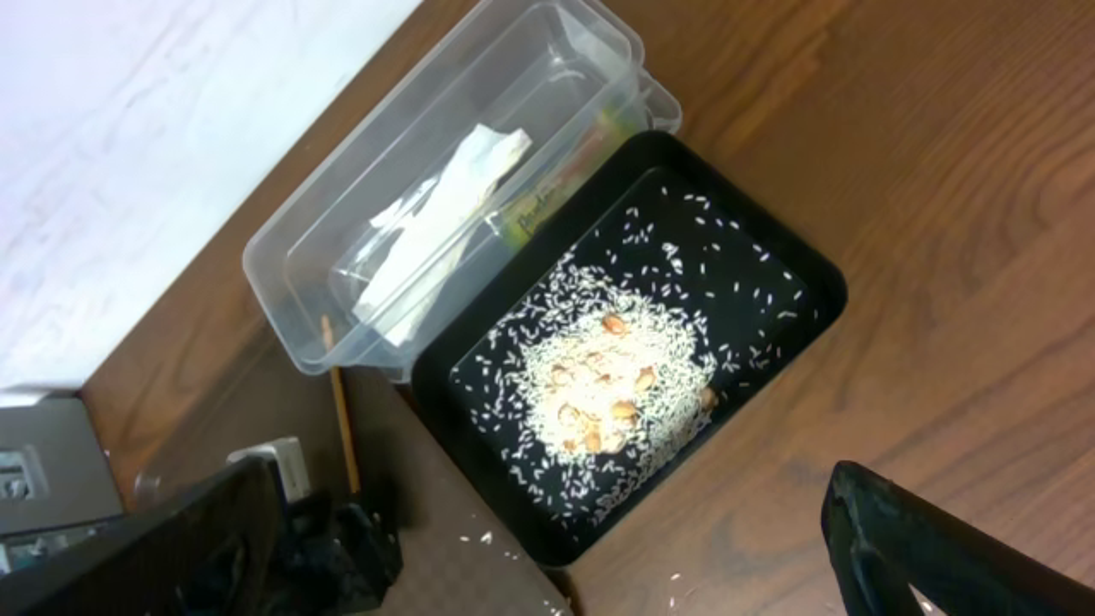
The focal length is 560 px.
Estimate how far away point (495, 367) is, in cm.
44.3
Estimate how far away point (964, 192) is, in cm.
35.2
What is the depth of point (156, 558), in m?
0.068
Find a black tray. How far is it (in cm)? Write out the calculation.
Pixel: (652, 173)
Endpoints: (476, 485), (755, 206)
Apparent size = sqrt((755 - 476)^2 + (485 - 206)^2) = 395 px
Real size ≈ 28.7 cm
Distance = focal length * real size / apparent size = 560 * 28.7 / 395 = 40.7 cm
